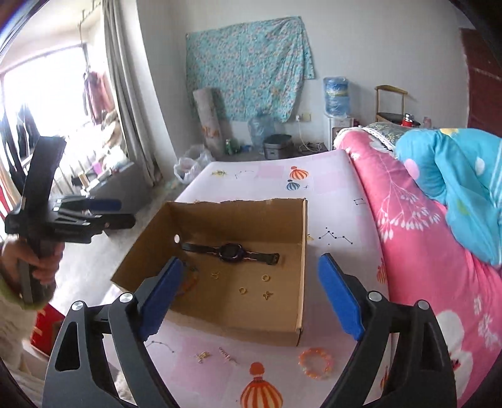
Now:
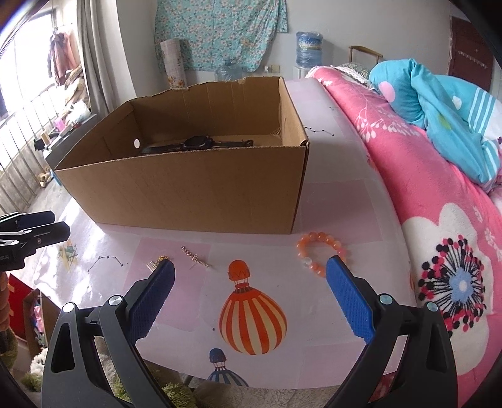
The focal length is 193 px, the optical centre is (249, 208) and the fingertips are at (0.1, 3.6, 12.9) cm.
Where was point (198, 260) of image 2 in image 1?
[230, 359]
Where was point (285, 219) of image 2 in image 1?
[292, 336]
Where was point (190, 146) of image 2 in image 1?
[224, 256]
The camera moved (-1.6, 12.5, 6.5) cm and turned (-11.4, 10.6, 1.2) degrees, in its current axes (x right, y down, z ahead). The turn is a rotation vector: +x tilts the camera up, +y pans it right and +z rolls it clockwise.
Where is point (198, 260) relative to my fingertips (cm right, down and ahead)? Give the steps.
Same point in image 1: (230, 359)
Lens distortion: too large to triangulate
Depth ≈ 18.9 cm
Right of the camera ≈ -5.2 cm
Down from the camera ≈ 5.4 cm
Offset = (right, down, depth) − fingertips = (-5.2, 5.4, 18.9) − (0.1, 3.6, 12.9) = (-5.3, 1.8, 6.0) cm
Between the fingers? no
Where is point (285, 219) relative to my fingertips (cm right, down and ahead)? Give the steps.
Same point in image 1: (292, 336)
Lens distortion: too large to triangulate
Depth ≈ 17.8 cm
Right of the camera = (x − centre x) × depth / focal length = (285 − 249) × 17.8 / 193 = 3.3 cm
Down from the camera = (y − centre y) × depth / focal length = (219 − 208) × 17.8 / 193 = 1.0 cm
Offset = (right, down, depth) − fingertips = (3.3, 1.0, 17.8) − (0.1, 3.6, 12.9) = (3.2, -2.6, 4.9) cm
Between the fingers? no
